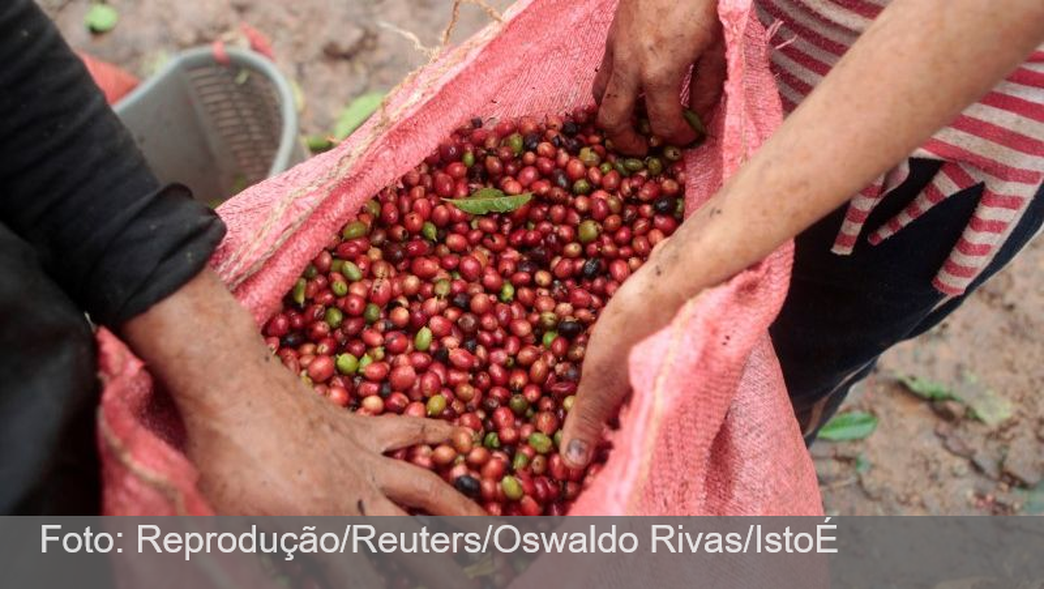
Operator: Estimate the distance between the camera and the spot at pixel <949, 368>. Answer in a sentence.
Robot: The range from the camera to the spot at pixel <949, 368> is 1.30 m.
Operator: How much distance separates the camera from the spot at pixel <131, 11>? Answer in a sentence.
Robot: From the viewpoint of this photo, the spot at pixel <131, 11> is 1.58 m away.
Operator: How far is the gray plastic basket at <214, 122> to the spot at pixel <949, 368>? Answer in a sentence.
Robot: A straight line from the gray plastic basket at <214, 122> to the spot at pixel <949, 368> would be 0.78 m long.
